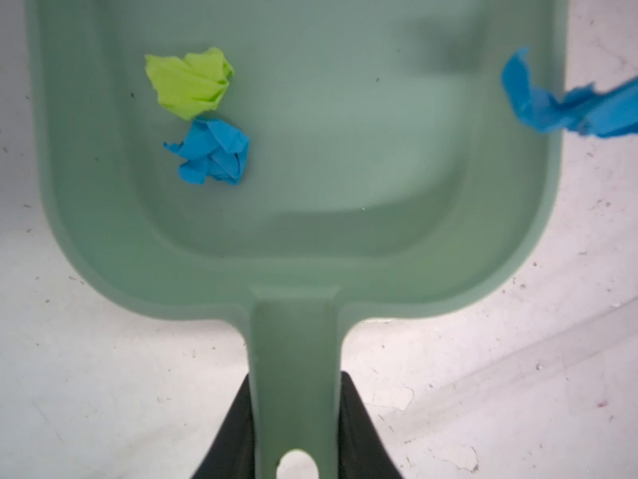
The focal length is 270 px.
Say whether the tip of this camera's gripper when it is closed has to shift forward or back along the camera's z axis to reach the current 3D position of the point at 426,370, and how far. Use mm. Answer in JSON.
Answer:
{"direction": "forward", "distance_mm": 43}

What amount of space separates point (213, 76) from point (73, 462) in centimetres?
20.0

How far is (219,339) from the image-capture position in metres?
0.12

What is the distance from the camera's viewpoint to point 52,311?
0.375ft

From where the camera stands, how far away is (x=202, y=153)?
3.48 inches

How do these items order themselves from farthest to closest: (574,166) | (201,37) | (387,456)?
(574,166) → (201,37) → (387,456)

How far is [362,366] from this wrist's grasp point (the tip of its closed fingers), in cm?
5.0

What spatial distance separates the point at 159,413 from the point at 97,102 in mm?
136

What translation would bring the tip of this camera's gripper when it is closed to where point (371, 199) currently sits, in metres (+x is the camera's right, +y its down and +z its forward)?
(0.027, -0.064, 0.008)

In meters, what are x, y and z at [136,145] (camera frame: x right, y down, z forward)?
(-0.067, -0.032, 0.093)

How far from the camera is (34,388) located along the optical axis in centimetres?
12.5

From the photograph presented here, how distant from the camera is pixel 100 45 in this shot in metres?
0.09

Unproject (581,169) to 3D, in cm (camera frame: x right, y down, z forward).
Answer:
(10.4, -2.6, 11.5)

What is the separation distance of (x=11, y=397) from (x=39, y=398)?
14 millimetres

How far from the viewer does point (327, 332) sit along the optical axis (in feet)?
0.25

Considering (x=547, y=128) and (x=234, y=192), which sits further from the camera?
(x=234, y=192)

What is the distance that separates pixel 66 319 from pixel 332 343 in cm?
12.7

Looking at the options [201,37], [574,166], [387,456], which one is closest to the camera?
[387,456]

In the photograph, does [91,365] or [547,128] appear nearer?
[547,128]

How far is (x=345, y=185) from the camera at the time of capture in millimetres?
101

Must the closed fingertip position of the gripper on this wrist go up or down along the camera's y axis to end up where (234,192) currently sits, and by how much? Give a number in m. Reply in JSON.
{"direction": "up", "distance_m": 0.066}

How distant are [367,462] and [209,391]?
3.92 inches

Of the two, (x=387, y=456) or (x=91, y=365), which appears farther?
(x=91, y=365)

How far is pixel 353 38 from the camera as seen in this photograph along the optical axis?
9.3cm

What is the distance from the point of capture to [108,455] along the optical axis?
13.9 centimetres

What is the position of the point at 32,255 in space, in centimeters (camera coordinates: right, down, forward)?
(-12.4, 0.6, 10.7)

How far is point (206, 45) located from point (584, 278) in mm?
180
